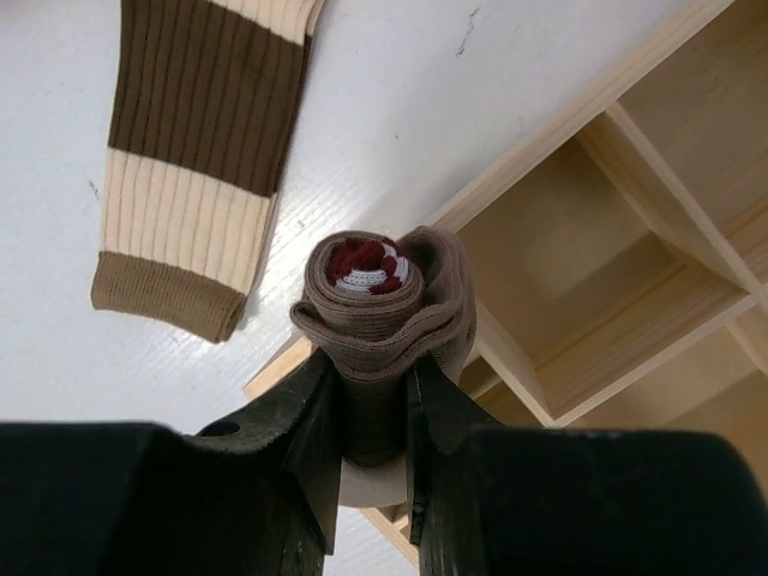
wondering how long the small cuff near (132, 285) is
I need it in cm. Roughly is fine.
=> Looks like 7 centimetres.
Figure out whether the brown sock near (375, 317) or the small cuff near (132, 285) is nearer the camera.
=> The brown sock sits closer.
